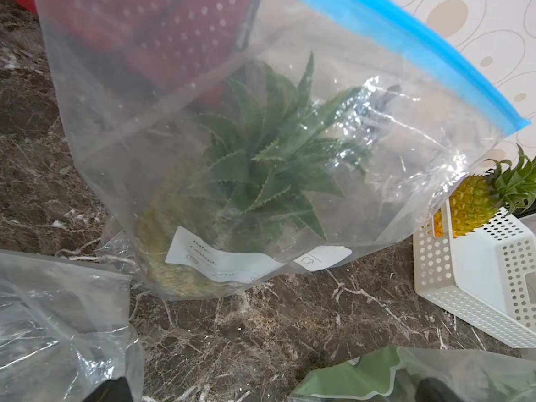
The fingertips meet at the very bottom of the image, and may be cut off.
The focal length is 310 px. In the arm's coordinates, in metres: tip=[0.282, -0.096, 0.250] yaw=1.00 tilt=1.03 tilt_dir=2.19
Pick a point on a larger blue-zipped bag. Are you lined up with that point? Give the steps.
Larger blue-zipped bag: at (263, 138)
Going straight down, the gripper lands at: (129, 386)
Offset right in the image ≈ -0.006 m, after correcting for the viewing angle (in raw pixels, the point is right of the landing spot)
Offset up in the image ≈ 0.090 m
Image right, in the arm's axes = (cos(yaw), sin(yaw)) = (cos(1.00), sin(1.00)) = (0.540, 0.841)
Image up, in the arm's axes = (-sin(yaw), cos(yaw)) = (-0.841, 0.540)
Move = offset right × image right + offset up × image up = -0.006 × (0.540, 0.841) + 0.090 × (-0.841, 0.540) = (-0.079, 0.044) m
Goal = tip + move = (0.282, -0.096) + (-0.079, 0.044) = (0.203, -0.052) m
Distance to move = √((-0.079)² + 0.044²) = 0.090 m
Lined up (within 0.02 m)? 0.090 ≥ 0.02, so no
